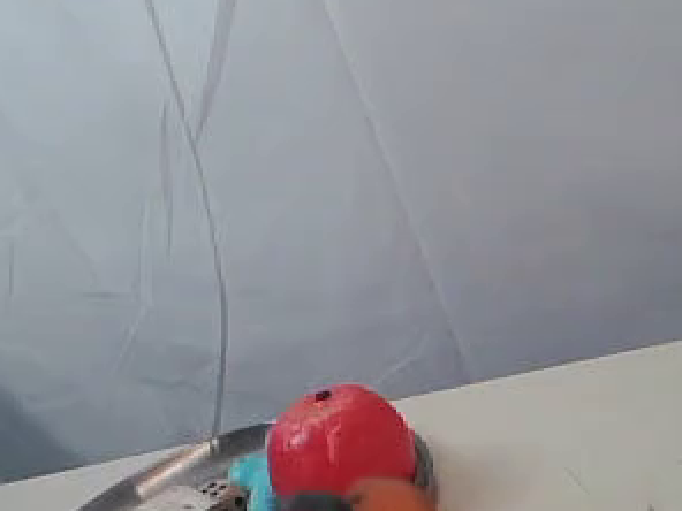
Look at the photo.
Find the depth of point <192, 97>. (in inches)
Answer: 34.1 in.
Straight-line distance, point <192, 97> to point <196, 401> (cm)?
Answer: 26.9 cm.
